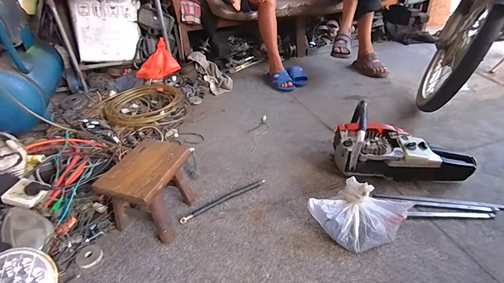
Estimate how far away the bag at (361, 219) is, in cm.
80.5
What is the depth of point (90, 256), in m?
0.796
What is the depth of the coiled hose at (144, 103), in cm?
135.6
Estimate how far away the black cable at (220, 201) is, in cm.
94.3
